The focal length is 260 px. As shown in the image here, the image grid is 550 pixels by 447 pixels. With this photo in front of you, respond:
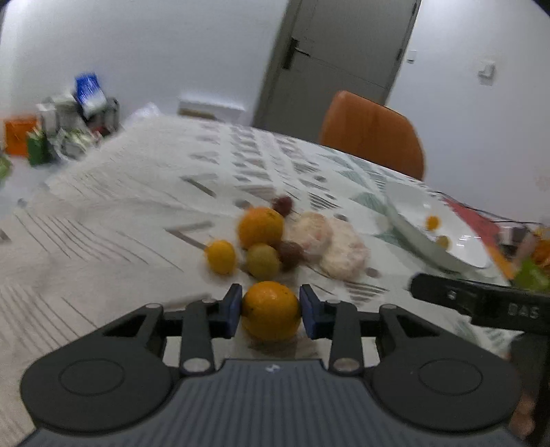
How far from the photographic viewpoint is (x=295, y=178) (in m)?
0.364

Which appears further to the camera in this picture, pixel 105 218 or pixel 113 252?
pixel 105 218

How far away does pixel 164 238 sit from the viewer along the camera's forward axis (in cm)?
20.1

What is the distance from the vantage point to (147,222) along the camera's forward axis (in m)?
0.209

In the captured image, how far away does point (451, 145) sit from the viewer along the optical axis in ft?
3.308

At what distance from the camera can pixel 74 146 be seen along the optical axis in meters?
1.165

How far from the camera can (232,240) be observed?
0.741ft

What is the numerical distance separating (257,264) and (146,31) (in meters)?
1.835

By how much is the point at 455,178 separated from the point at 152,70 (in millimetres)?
1911

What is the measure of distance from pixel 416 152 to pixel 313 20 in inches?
46.04

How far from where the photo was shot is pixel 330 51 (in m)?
1.373

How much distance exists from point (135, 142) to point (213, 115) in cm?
139.2

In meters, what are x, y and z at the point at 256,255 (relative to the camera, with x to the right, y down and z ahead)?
(-0.012, 0.020, 0.194)

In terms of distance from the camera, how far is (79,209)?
0.632 feet

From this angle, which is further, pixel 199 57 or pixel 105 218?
pixel 199 57

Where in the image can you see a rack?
(69,131)

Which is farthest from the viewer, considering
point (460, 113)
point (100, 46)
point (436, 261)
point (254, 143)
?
point (100, 46)

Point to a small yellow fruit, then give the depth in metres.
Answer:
[221, 256], 0.186 metres

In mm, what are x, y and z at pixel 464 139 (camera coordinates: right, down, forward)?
(925, -434, 919)
